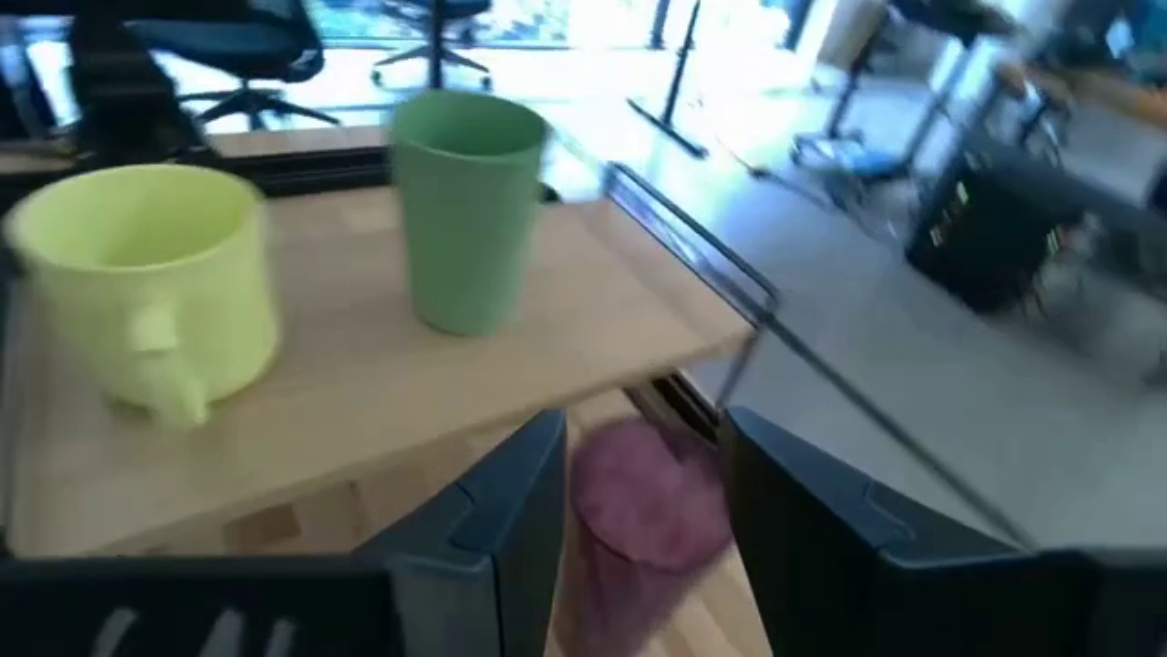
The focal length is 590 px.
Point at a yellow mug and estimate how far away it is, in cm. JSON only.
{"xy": [135, 238], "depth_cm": 28.0}
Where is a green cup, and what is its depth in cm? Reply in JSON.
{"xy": [467, 137], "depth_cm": 33.7}
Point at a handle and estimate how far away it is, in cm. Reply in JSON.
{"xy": [175, 398], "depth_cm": 23.4}
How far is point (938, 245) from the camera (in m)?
2.674
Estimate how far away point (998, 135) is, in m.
2.637
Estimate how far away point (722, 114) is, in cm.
383.9
